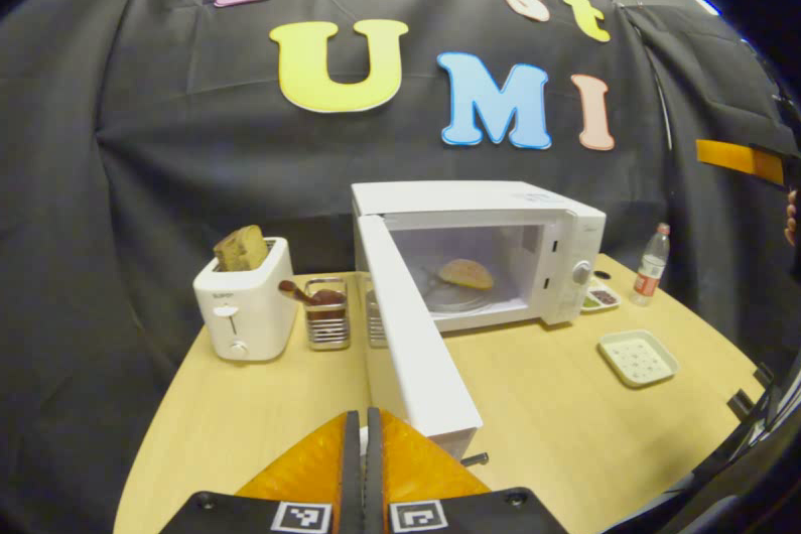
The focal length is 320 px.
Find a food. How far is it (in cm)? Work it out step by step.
Position in the image: (465, 273)
Edge pixels: (442, 268), (493, 278)
Size in pixels = √((493 - 442)² + (278 - 268)²) = 52 px
Real size ≈ 11.2 cm
Depth = focal length × real size / size in pixels = 320 × 11.2 / 52 = 68.9 cm
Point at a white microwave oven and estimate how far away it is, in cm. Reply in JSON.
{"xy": [524, 204], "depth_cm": 49.6}
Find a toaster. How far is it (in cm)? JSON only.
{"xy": [242, 309], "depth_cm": 46.2}
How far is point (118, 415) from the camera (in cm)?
57.3
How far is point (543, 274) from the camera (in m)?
0.54
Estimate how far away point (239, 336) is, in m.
0.48
